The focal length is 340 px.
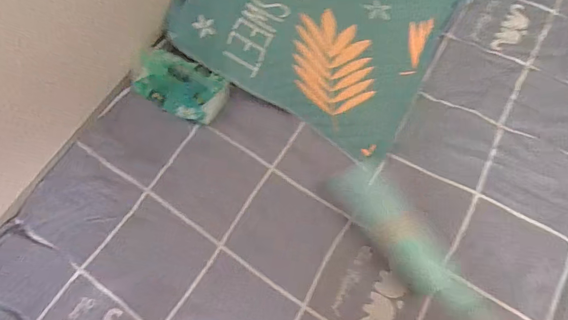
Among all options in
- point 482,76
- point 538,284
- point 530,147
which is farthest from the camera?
point 482,76

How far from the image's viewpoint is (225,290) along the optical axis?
548 millimetres

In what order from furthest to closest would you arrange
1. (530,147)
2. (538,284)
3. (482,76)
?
(482,76) > (530,147) > (538,284)

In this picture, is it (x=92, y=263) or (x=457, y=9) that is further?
(x=457, y=9)

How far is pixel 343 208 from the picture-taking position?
55.5 cm

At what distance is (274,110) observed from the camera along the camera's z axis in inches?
24.26

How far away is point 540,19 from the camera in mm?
679

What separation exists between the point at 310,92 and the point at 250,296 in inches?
13.50

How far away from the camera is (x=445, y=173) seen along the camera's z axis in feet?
1.854

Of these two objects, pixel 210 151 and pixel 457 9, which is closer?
pixel 210 151

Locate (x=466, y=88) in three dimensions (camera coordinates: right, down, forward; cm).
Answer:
(35.0, -13.7, 62.9)

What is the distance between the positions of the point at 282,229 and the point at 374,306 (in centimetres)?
18.6

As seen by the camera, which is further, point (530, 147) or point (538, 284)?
point (530, 147)

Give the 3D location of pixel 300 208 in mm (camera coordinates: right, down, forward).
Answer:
(29, 82, 588)

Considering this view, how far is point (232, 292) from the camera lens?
21.59 inches

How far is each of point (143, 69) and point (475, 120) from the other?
59.6 centimetres

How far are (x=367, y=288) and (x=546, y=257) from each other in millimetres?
278

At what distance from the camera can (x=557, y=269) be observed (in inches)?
19.69

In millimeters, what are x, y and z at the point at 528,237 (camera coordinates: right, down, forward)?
(385, 122, 519)

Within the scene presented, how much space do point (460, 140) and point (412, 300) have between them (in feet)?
0.920

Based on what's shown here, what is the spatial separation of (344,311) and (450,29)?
562 millimetres

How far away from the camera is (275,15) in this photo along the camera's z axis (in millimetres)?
596

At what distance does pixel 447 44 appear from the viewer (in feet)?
2.149
